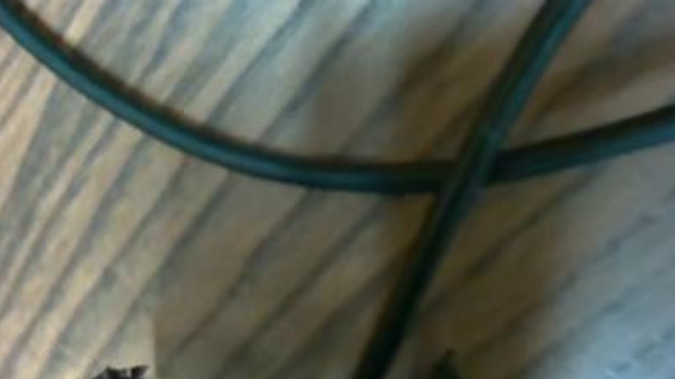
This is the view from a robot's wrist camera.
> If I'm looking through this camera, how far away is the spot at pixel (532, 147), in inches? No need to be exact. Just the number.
3
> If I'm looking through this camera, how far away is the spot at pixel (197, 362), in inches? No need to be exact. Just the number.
4
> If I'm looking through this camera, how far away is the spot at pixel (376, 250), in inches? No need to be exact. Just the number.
4
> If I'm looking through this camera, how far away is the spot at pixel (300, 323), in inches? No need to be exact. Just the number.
4
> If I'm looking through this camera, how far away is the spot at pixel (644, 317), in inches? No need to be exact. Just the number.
4
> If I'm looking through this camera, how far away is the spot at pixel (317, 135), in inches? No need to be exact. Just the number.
4
